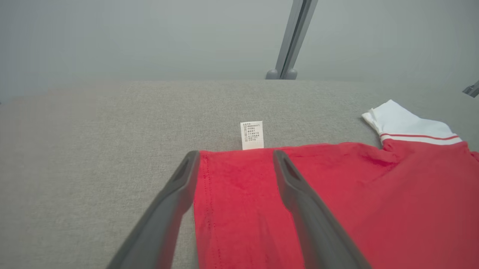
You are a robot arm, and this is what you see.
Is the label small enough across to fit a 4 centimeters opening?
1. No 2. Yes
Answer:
2
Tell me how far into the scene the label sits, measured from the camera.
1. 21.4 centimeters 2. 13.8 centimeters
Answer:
1
